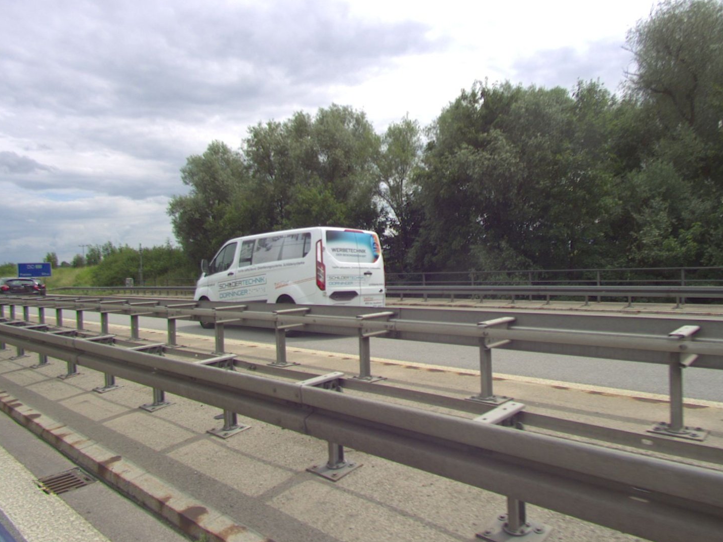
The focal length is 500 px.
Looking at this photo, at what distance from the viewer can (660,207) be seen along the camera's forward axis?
2644 centimetres

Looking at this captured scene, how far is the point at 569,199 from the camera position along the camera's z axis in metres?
25.4

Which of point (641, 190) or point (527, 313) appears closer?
point (527, 313)

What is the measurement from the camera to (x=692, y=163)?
26.8 m

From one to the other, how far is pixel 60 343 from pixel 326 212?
79.7ft

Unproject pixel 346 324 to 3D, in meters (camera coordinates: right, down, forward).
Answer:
(-0.14, 0.50, 4.79)

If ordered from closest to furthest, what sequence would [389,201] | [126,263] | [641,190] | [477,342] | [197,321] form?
[477,342] → [197,321] → [641,190] → [389,201] → [126,263]

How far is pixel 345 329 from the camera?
17.3ft

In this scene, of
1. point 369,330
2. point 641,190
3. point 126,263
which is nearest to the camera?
point 369,330

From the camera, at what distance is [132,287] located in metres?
46.7

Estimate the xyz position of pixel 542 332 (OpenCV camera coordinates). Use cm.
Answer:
(140, 47, 383)

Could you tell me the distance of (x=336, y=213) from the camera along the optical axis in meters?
31.3

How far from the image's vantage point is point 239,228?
37.7 m

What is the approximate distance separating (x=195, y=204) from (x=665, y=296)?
133 ft

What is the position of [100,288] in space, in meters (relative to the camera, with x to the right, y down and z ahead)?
(-27.36, 1.84, 54.61)

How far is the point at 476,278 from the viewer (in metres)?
6.99

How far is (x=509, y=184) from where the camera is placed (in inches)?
1036

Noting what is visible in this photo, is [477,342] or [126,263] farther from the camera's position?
[126,263]

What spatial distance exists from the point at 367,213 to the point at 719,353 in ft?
98.1

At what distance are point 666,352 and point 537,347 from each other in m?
0.96

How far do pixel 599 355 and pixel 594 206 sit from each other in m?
28.5

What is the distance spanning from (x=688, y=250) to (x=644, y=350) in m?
22.4

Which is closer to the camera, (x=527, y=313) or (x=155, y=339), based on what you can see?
(x=527, y=313)
